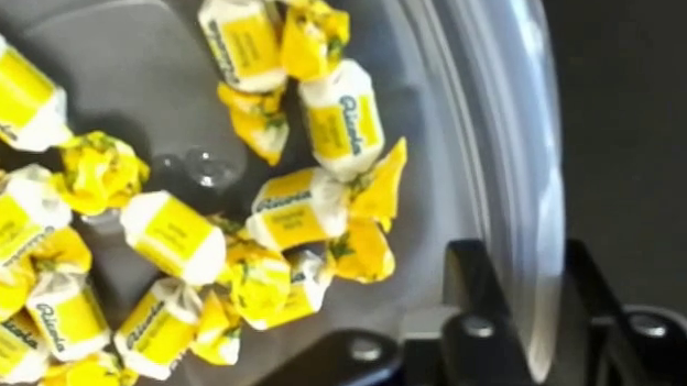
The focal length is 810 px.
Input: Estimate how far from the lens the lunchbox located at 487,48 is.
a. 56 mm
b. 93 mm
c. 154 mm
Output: c.
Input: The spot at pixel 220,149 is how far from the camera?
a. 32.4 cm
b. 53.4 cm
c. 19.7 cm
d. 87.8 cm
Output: c.
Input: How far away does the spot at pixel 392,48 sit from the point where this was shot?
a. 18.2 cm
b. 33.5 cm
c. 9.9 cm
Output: a.
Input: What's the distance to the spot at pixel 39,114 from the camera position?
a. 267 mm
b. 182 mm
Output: b.
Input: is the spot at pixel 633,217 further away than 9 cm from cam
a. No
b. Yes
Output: b.
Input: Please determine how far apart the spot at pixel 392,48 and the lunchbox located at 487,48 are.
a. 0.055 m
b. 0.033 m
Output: b.
